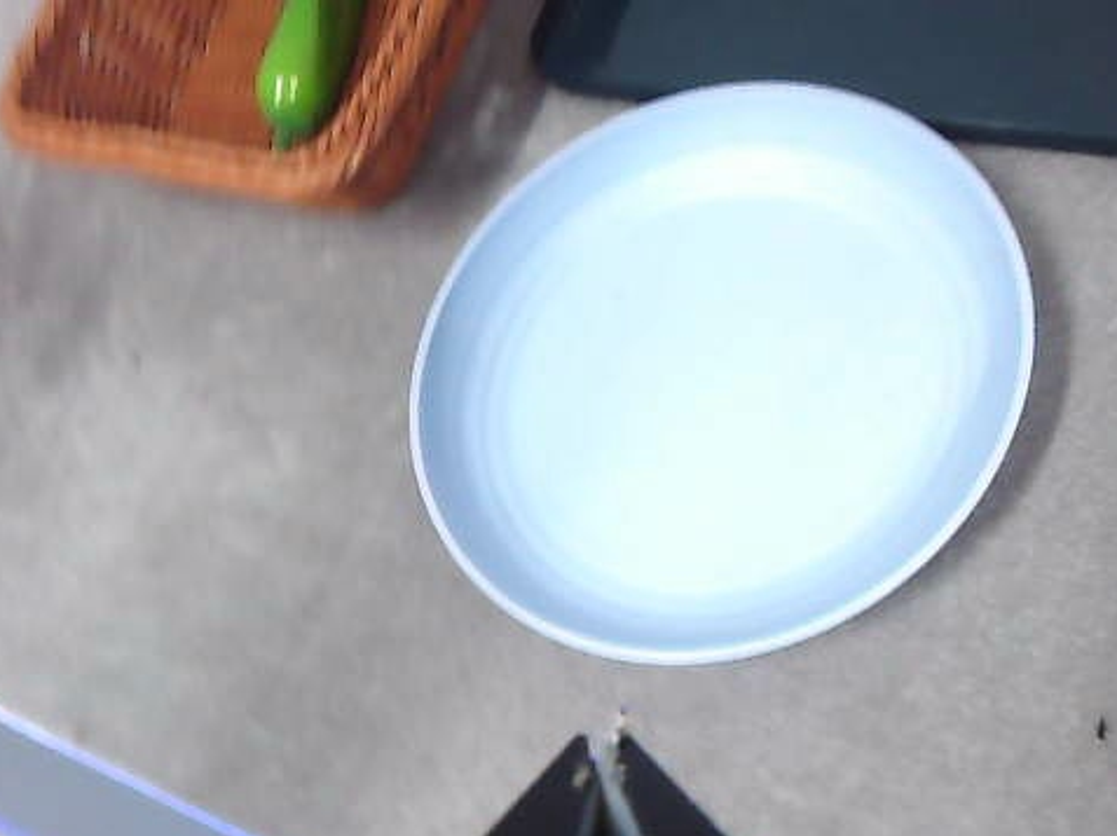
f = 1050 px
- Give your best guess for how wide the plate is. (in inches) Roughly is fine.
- 8 inches
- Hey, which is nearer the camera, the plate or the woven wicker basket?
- the plate
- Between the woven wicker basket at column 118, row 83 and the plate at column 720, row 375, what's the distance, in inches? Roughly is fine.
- 12 inches
